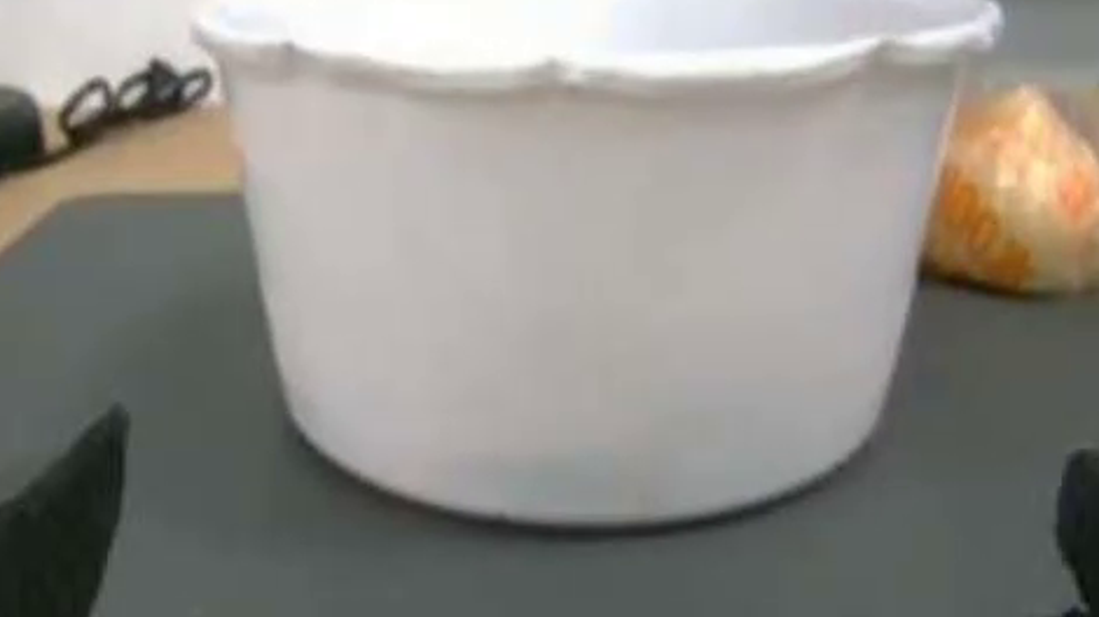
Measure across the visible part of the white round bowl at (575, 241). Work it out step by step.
Physical span ≈ 18.2 cm
Edge pixels: (256, 241), (920, 241)
Apparent span = 920 - 256 = 664 px
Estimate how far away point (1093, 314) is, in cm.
42.0
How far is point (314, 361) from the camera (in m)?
0.314
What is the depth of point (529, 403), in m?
0.289
